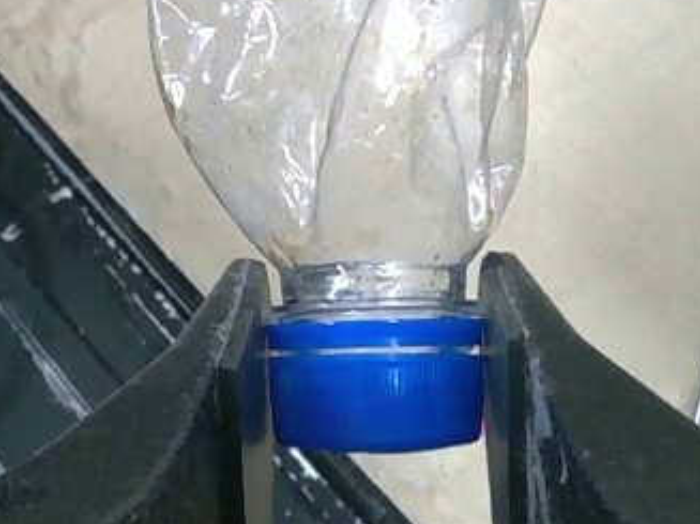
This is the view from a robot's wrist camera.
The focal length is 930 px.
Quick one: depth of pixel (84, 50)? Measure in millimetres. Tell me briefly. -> Looking through the camera, pixel (84, 50) is about 505 millimetres away.
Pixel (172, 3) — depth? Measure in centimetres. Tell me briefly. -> Pixel (172, 3) is at a depth of 14.6 centimetres.
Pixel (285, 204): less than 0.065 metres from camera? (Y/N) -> N
